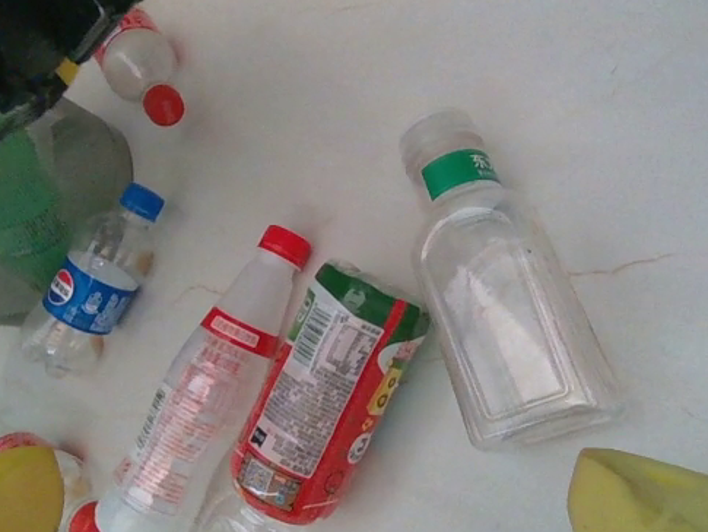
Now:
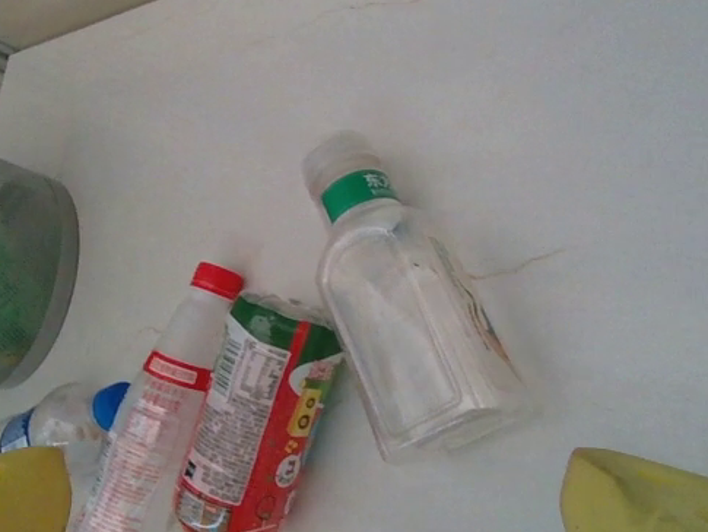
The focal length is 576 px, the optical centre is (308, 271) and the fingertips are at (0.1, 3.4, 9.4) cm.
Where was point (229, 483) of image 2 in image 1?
[303, 455]
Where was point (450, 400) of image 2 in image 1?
[555, 393]
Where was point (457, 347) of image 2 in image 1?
[567, 339]
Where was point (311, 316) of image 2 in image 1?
[402, 294]
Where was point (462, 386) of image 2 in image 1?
[570, 380]
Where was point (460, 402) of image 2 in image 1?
[567, 396]
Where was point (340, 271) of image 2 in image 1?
[441, 249]
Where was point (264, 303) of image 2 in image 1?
[358, 276]
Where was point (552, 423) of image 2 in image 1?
[642, 427]
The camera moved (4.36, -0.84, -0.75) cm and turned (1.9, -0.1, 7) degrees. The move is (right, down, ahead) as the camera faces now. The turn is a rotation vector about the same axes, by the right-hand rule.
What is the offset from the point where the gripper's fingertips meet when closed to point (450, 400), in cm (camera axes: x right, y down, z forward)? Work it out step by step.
Same point in image 1: (555, 393)
Lens distortion: small
With the camera's turn undone = (555, 393) rotated by (-1.9, 0.1, -7) degrees = (572, 382)
Disparity in x = 572 - 450 = 122 px
Pixels from centre = 572 - 308 = 264 px
Depth = (focal length * move right - pixels from centre * move ahead) / disparity = (576 * 4.36 - 264 * (-0.75)) / 122 = (2511.36 - (-198)) / 122 = 2709.36 / 122 = 22.2 cm
Right of the camera = (x - centre x) * depth / focal length = (450 - 308) * 22.2 / 576 = 5.5 cm
Down from the camera = (y - centre y) * depth / focal length = (400 - 271) * 22.2 / 576 = 5.0 cm
From the fingertips = (right, down, depth) - fingertips = (5.5, 5.0, 22.2) - (0.1, 3.4, 9.4) = (5.4, 1.6, 12.8) cm
Between the fingers? no
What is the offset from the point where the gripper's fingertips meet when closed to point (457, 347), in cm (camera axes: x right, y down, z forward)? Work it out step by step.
Same point in image 1: (567, 339)
Lens distortion: small
With the camera's turn undone = (567, 339) rotated by (-1.9, 0.1, -7) degrees = (577, 326)
Disparity in x = 577 - 457 = 120 px
Pixels from centre = 577 - 308 = 269 px
Depth = (focal length * move right - pixels from centre * move ahead) / disparity = (576 * 4.36 - 269 * (-0.75)) / 120 = (2511.36 - (-201.75)) / 120 = 2713.11 / 120 = 22.6 cm
Right of the camera = (x - centre x) * depth / focal length = (457 - 308) * 22.6 / 576 = 5.8 cm
Down from the camera = (y - centre y) * depth / focal length = (347 - 271) * 22.6 / 576 = 3.0 cm
From the fingertips = (right, down, depth) - fingertips = (5.8, 3.0, 22.6) - (0.1, 3.4, 9.4) = (5.7, -0.4, 13.2) cm
Between the fingers? no
